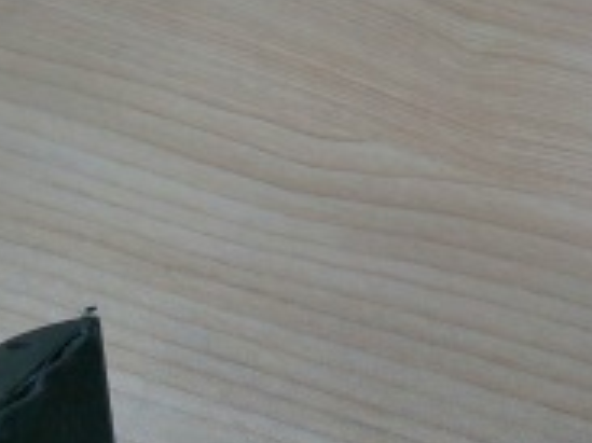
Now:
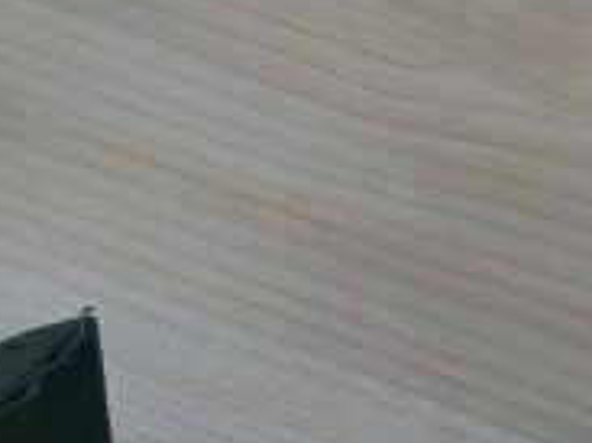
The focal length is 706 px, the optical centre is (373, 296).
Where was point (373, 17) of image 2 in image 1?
[300, 95]
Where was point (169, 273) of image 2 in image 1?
[114, 344]
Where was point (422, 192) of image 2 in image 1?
[347, 255]
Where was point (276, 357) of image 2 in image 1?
[214, 416]
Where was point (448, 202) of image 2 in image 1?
[371, 263]
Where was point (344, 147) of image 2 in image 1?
[274, 217]
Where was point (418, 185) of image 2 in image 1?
[344, 250]
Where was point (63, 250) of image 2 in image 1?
[13, 328]
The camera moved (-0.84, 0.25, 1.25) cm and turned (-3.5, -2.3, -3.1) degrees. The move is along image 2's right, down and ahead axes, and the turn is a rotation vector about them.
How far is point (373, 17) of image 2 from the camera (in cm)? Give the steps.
In image 1: (300, 95)
Lens distortion: small
Without the rotation = (300, 95) rotated by (3.5, 2.3, 3.1) degrees = (340, 45)
Parallax in x = 340 - 373 = -33 px
Pixels from centre = 340 - 373 = -33 px
Depth = (focal length * move right - pixels from centre * move ahead) / parallax = (706 * (-0.84) - (-33) * 1.25) / (-33) = (-593.04 - (-41.25)) / (-33) = -551.79 / (-33) = 16.7 cm
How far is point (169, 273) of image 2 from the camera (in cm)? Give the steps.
In image 1: (114, 344)
Lens distortion: small
Without the rotation = (114, 344) rotated by (3.5, 2.3, 3.1) degrees = (145, 287)
Parallax in x = 145 - 169 = -24 px
Pixels from centre = 145 - 373 = -228 px
Depth = (focal length * move right - pixels from centre * move ahead) / parallax = (706 * (-0.84) - (-228) * 1.25) / (-24) = (-593.04 - (-285)) / (-24) = -308.04 / (-24) = 12.8 cm
